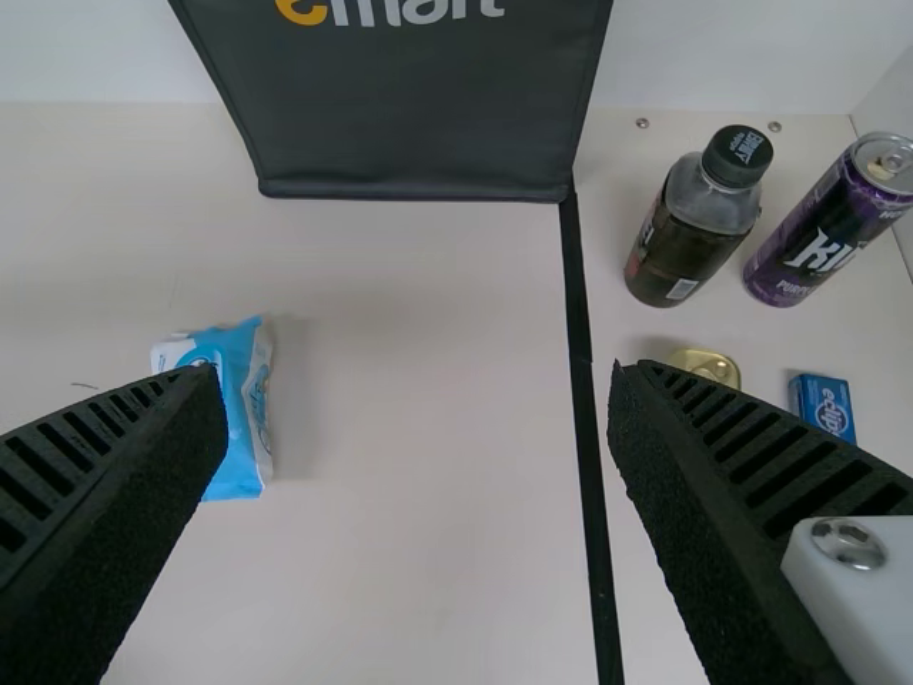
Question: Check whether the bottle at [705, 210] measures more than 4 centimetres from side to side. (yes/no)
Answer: Yes.

